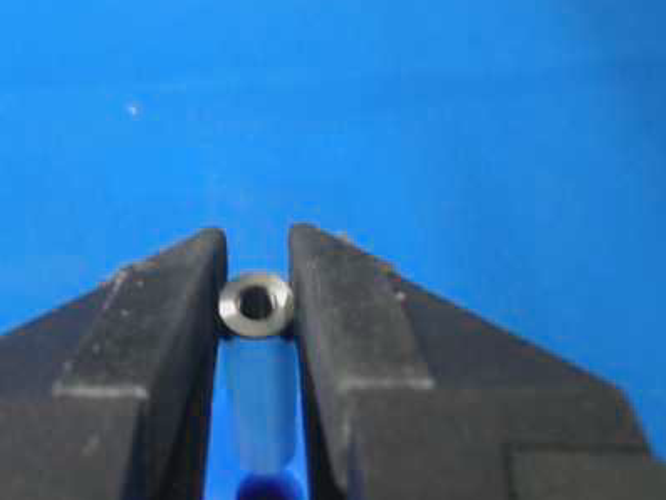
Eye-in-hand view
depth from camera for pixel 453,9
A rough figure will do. About 39cm
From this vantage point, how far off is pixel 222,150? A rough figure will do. About 34cm
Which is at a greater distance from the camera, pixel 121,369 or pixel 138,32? Pixel 138,32
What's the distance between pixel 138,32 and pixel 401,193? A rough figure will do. About 11cm
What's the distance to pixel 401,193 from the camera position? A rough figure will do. About 33cm
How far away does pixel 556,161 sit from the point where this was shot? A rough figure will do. About 35cm
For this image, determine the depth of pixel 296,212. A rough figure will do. About 33cm
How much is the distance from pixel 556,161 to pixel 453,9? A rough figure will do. About 8cm
